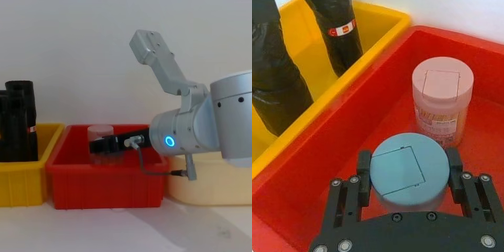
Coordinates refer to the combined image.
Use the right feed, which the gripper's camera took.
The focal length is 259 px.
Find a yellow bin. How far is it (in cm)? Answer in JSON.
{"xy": [378, 20], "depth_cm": 32.6}
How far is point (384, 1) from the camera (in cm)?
32.0
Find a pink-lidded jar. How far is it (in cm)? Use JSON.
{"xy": [442, 98], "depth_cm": 19.5}
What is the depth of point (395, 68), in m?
0.271
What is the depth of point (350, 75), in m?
0.237
